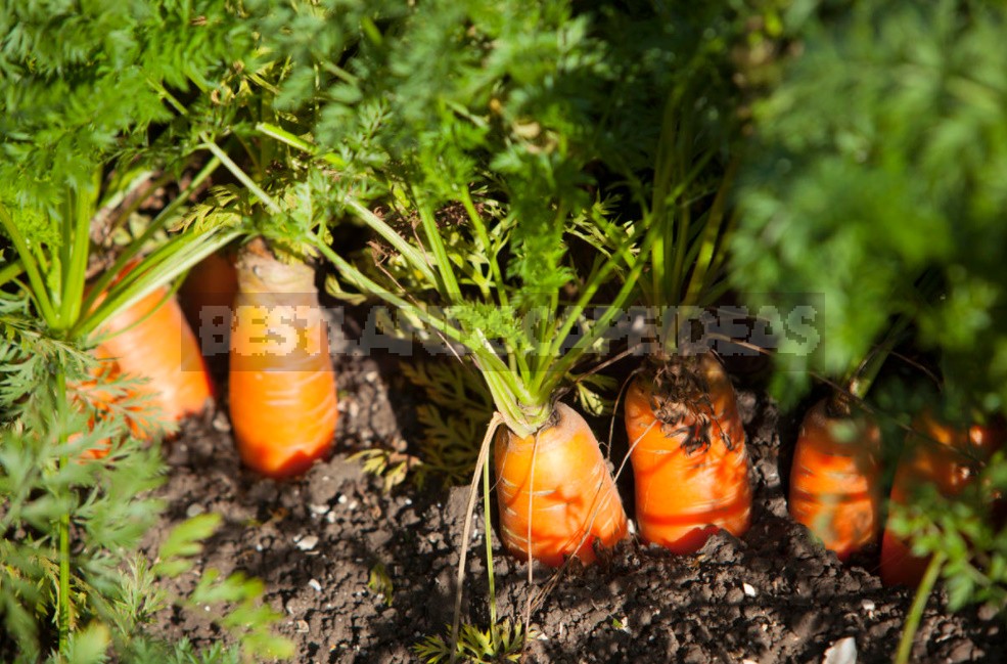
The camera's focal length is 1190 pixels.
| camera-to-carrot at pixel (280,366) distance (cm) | 41 |
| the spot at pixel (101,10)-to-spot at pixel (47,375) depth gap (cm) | 6 |
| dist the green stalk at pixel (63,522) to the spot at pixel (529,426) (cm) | 14 |
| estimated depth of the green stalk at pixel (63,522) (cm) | 34 |
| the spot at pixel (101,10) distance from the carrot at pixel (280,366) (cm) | 15 |
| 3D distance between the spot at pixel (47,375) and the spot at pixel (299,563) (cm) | 10 |
